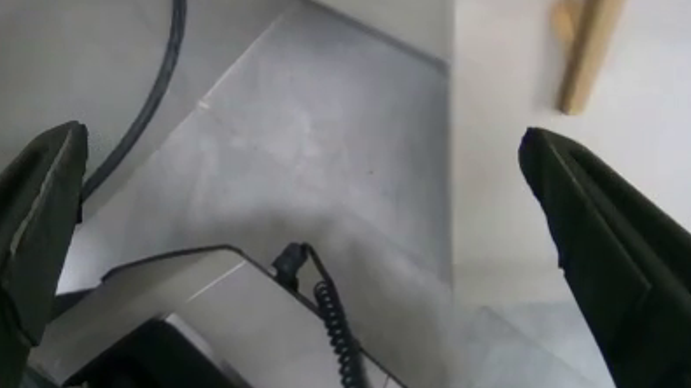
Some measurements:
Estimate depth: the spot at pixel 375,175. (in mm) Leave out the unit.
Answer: 855
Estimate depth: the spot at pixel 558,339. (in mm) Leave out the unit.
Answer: 712
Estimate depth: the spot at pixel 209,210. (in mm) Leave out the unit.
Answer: 907
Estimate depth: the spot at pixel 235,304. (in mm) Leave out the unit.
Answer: 672
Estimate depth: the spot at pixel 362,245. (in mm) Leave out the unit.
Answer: 822
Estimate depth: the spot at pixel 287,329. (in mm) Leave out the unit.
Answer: 662
